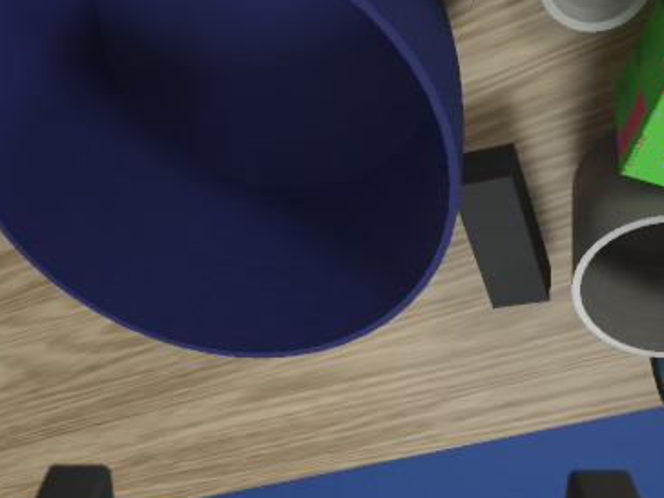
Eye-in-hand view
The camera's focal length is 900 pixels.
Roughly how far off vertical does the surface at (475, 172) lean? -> 1 deg
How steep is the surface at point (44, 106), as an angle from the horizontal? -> 82 deg
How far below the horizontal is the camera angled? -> 48 deg
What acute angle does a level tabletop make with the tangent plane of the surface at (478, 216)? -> 0 deg
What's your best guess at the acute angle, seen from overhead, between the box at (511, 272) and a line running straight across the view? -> 69 deg
